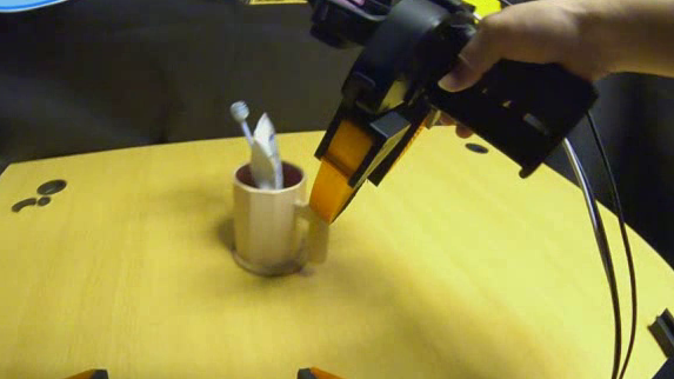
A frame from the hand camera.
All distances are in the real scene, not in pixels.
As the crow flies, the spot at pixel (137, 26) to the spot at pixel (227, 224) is 38.0 cm.
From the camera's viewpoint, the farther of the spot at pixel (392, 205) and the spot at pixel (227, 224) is the spot at pixel (392, 205).
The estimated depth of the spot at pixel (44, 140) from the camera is 51.5 cm.
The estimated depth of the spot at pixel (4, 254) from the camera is 32.5 cm.
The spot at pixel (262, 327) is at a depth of 32.3 cm.
